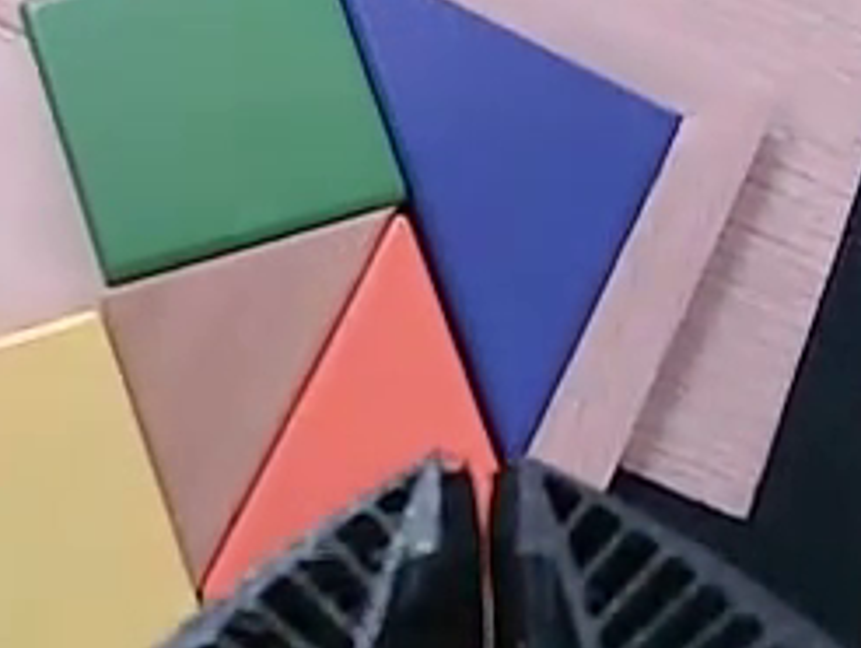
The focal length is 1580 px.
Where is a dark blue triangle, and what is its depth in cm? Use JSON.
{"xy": [530, 159], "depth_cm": 19.1}
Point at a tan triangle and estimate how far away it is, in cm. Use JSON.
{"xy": [218, 338], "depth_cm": 17.7}
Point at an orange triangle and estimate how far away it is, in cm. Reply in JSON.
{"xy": [390, 404], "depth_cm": 17.9}
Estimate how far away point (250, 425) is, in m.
0.176
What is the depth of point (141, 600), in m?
0.169
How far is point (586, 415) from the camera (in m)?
0.187
